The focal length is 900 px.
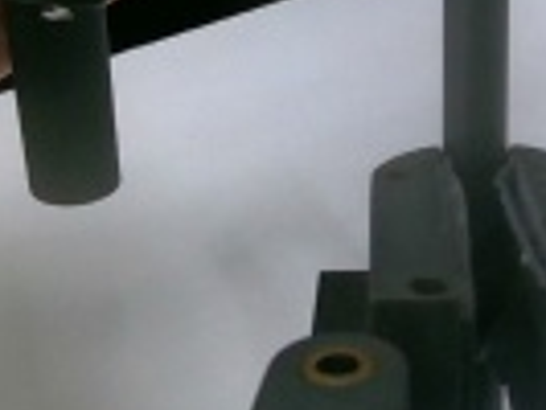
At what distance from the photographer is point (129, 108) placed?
1.431 feet

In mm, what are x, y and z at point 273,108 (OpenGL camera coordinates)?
(1, 42, -391)

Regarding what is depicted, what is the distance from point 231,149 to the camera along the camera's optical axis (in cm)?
37.0

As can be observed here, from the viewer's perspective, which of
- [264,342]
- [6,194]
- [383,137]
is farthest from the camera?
[6,194]

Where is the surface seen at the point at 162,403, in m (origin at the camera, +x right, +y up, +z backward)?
(-0.030, -0.055, -0.256)

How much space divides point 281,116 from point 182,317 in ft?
0.41

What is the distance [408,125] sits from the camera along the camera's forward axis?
34.5 cm

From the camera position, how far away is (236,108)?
402 mm

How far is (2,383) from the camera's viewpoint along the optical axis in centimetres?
28.6

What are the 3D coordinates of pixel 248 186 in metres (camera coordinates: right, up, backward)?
(-0.008, 0.007, -0.340)

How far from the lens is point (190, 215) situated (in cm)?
33.5

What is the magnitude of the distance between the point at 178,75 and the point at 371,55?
4.05 inches

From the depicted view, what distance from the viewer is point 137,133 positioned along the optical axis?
0.41 metres

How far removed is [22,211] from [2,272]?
1.70 inches

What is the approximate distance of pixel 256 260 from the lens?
299mm

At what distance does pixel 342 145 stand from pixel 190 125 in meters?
0.08

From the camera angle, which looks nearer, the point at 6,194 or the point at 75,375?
the point at 75,375

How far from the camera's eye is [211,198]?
1.125 feet

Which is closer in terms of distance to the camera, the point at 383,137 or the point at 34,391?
the point at 34,391

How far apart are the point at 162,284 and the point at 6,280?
0.07 meters

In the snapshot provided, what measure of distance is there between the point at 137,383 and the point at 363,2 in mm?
272

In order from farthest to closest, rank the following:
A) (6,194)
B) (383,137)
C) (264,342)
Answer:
1. (6,194)
2. (383,137)
3. (264,342)
